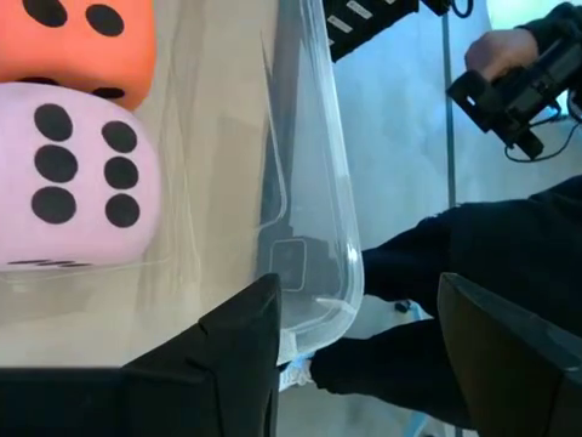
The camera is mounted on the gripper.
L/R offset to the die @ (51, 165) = 0.128 m left
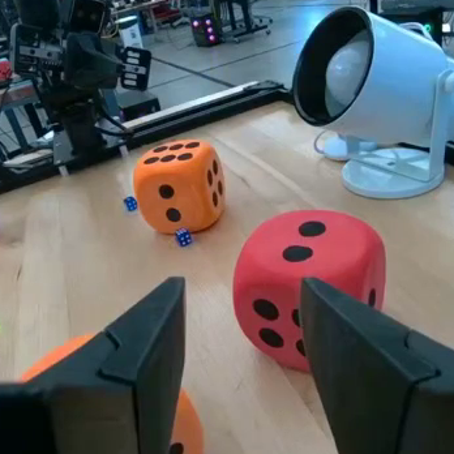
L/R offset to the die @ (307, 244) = 0.050 m right
